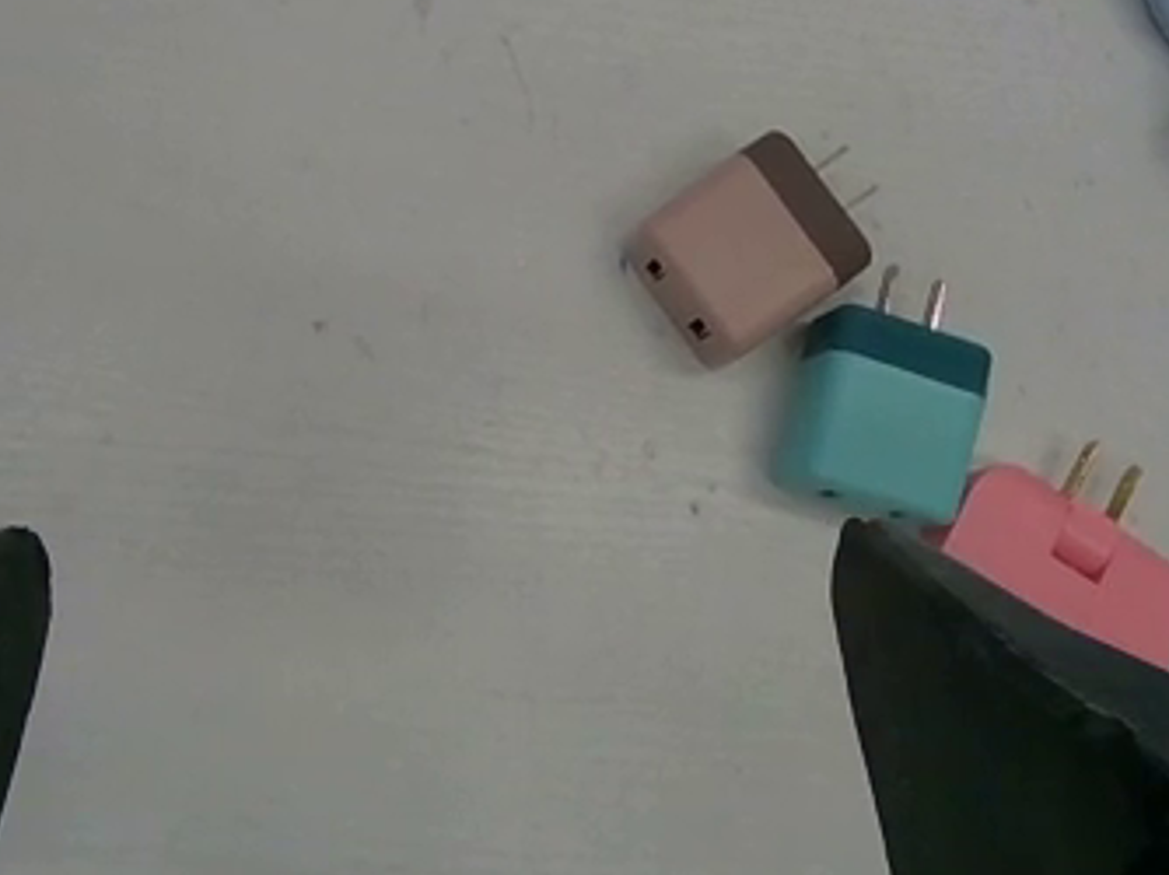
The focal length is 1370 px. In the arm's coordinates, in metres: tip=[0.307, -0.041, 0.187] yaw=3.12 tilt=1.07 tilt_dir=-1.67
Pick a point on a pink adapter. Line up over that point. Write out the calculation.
Pink adapter: at (1023, 533)
Where the gripper would land: (369, 593)
Gap right in the picture ~ 0.156 m
Gap up in the picture ~ 0.013 m
Picture right, in the arm's axes = (cos(yaw), sin(yaw)) = (cos(3.12), sin(3.12)) = (-1.000, 0.022)
Picture up, in the arm's axes = (-sin(yaw), cos(yaw)) = (-0.022, -1.000)
Move = gap right * picture right + gap up * picture up = 0.156 * (-1.000, 0.022) + 0.013 * (-0.022, -1.000) = (-0.156, -0.010) m
Target = tip + move = (0.307, -0.041) + (-0.156, -0.010) = (0.151, -0.051) m
Distance to move = sqrt((-0.156)**2 + (-0.010)**2) = 0.156 m
Already lined up (within 0.02 m)? 0.156 >= 0.02, so no
